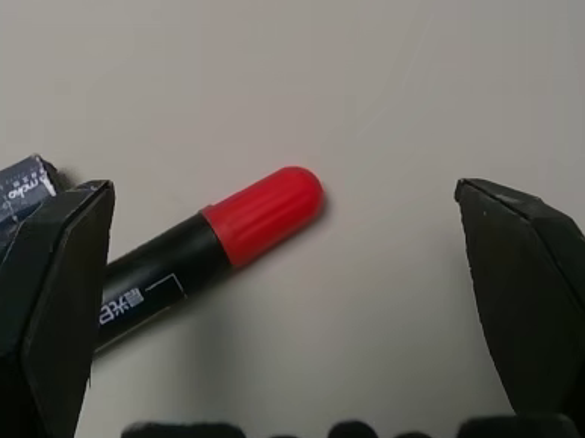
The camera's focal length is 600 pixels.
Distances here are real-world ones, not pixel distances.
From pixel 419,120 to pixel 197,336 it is 9 cm.
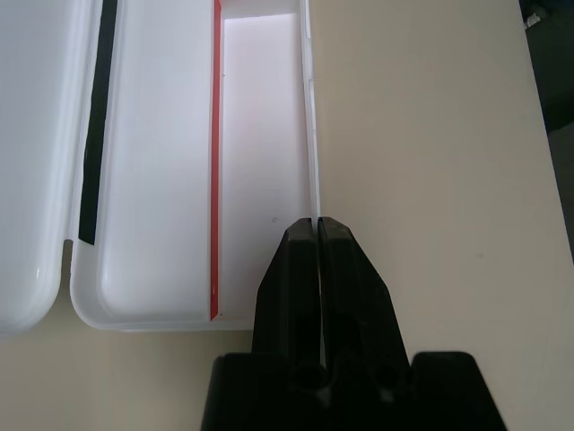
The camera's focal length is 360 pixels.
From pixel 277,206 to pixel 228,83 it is 6 cm.
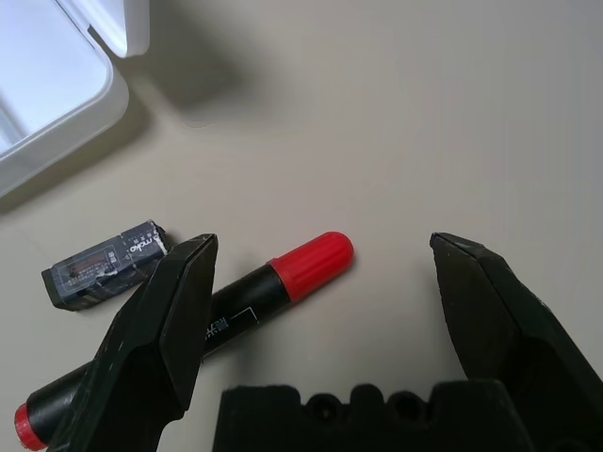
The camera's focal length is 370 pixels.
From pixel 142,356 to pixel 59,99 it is 14 cm.
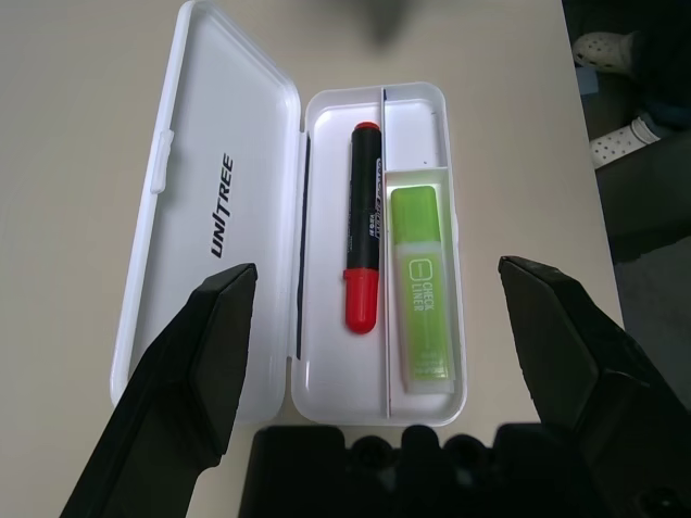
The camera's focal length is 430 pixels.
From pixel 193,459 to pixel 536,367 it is 8 cm.
